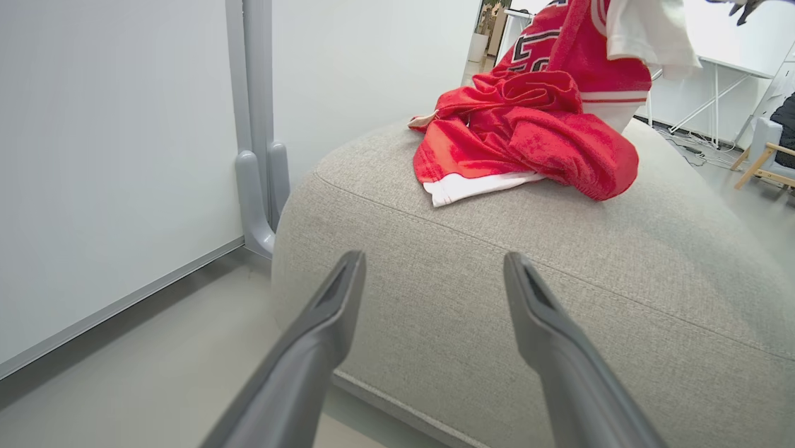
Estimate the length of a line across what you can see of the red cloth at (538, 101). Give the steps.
Physical size ~ 21.0 cm
Edges: (437, 105), (643, 97)
Apparent size = sqrt((643 - 437)**2 + (105 - 97)**2) = 206 px
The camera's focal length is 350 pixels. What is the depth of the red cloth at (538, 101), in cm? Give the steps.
Distance from the camera = focal length * physical size / apparent size = 350 * 21.0 / 206 = 35.7 cm
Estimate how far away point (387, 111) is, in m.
0.950
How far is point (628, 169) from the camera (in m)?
0.319
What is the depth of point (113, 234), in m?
0.426
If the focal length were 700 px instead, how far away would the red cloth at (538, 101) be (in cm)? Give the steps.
Distance from the camera = focal length * physical size / apparent size = 700 * 21.0 / 206 = 71.4 cm
